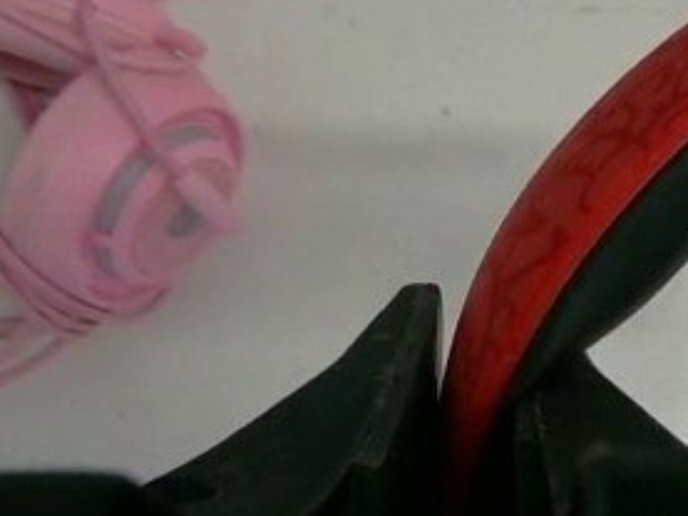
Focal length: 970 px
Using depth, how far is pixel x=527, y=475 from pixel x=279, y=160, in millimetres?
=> About 387 mm
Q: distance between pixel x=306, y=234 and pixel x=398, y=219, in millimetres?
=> About 42 mm
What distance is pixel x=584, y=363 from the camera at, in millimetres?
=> About 106 mm
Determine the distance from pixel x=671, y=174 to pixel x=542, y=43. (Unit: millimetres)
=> About 381 mm
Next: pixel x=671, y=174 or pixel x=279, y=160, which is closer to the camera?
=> Pixel x=671, y=174
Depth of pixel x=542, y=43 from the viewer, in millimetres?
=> About 458 mm
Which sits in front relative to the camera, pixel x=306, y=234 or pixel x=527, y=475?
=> Pixel x=527, y=475
